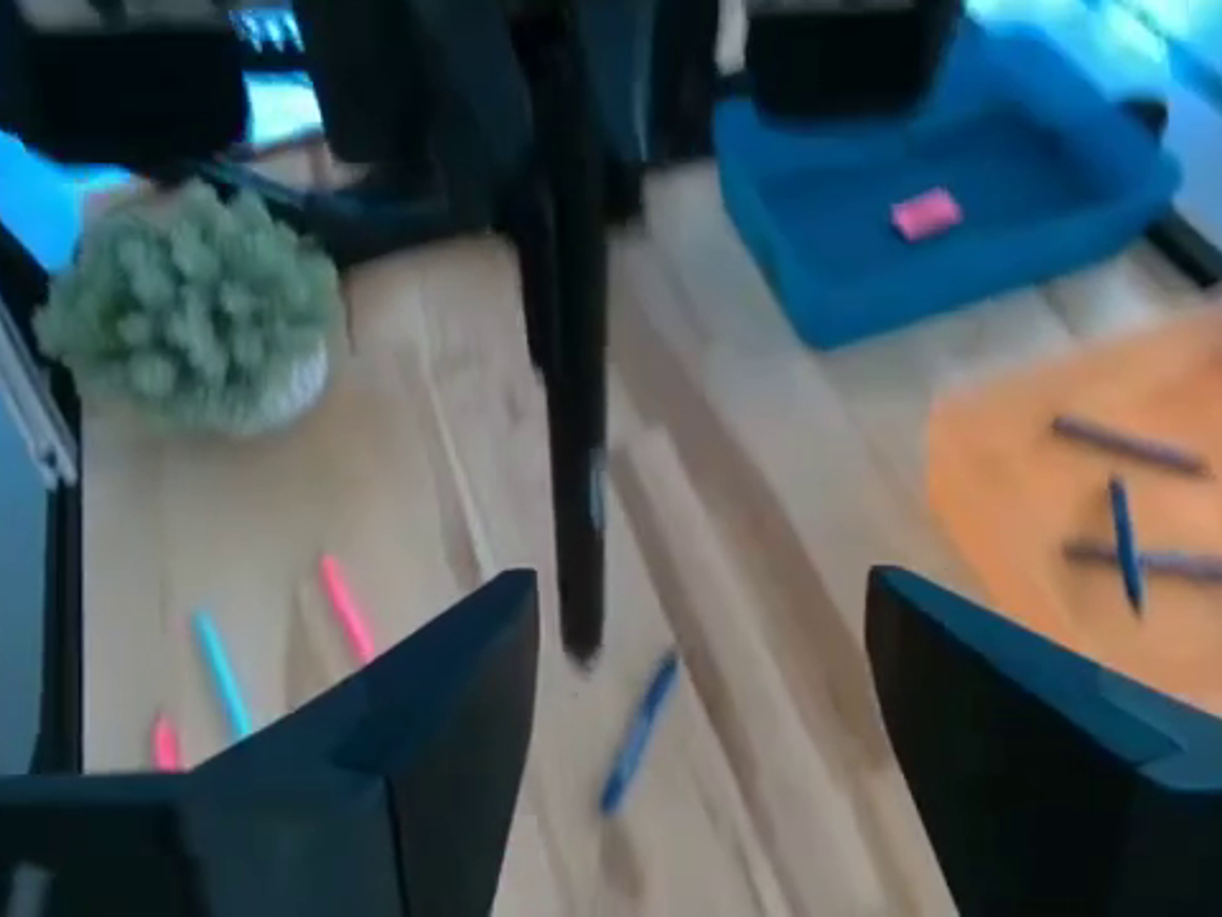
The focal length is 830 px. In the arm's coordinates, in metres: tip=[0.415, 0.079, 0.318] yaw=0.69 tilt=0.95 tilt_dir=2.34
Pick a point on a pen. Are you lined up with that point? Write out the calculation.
Pen: pixel (637, 737)
Going straight down, the gripper lands at: (737, 893)
Gap right in the picture ≈ -0.047 m
Gap up in the picture ≈ 0.071 m
Picture right, in the arm's axes = (cos(yaw), sin(yaw)) = (cos(0.69), sin(0.69)) = (0.771, 0.637)
Picture up, in the arm's axes = (-sin(yaw), cos(yaw)) = (-0.637, 0.771)
Move = gap right × picture right + gap up × picture up = -0.047 × (0.771, 0.637) + 0.071 × (-0.637, 0.771) = (-0.081, 0.025) m
Goal = tip + move = (0.415, 0.079) + (-0.081, 0.025) = (0.334, 0.104) m
Length of the move = √((-0.081)² + 0.025²) = 0.085 m
Lined up (within 0.02 m)? 0.085 ≥ 0.02, so no
